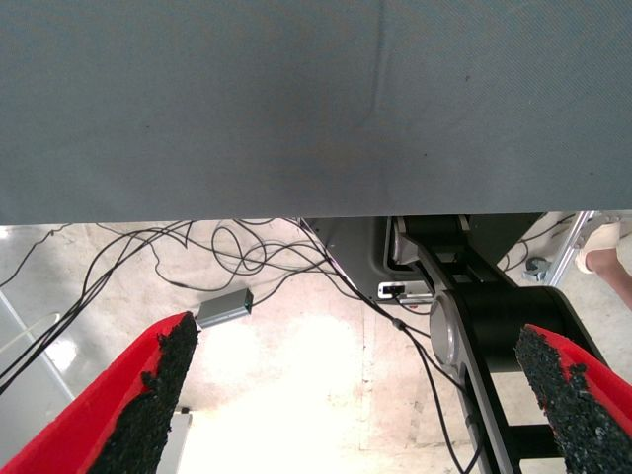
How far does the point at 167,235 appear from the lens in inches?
48.85

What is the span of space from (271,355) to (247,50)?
4.936 feet

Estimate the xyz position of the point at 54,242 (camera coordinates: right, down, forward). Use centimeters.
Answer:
(-86.7, 0.5, 122.9)

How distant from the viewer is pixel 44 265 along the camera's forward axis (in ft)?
4.20

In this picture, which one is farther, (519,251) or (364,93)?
(519,251)

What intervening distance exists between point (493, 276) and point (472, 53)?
1.773 feet

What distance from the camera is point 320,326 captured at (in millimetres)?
1476

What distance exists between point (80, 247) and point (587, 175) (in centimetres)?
138.8

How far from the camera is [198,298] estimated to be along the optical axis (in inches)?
54.94

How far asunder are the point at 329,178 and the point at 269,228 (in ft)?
3.33

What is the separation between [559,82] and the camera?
201mm

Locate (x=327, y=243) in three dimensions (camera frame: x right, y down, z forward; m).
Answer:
(0.011, 0.006, 0.926)

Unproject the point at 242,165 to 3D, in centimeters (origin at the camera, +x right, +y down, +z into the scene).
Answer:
(-4.7, -4.4, 22.3)

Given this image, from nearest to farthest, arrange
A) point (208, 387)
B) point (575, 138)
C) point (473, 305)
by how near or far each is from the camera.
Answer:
point (575, 138)
point (473, 305)
point (208, 387)

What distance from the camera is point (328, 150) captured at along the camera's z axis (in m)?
0.22

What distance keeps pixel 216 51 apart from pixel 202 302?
4.319 feet

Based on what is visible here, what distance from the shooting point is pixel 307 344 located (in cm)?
153.3

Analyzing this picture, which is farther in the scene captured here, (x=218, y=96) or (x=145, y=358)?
(x=218, y=96)

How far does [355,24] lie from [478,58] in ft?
0.21

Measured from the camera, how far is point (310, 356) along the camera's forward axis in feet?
5.18

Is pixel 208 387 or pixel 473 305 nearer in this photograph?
pixel 473 305

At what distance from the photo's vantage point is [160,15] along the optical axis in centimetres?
17.7

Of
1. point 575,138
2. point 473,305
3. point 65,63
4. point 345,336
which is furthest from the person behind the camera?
point 345,336
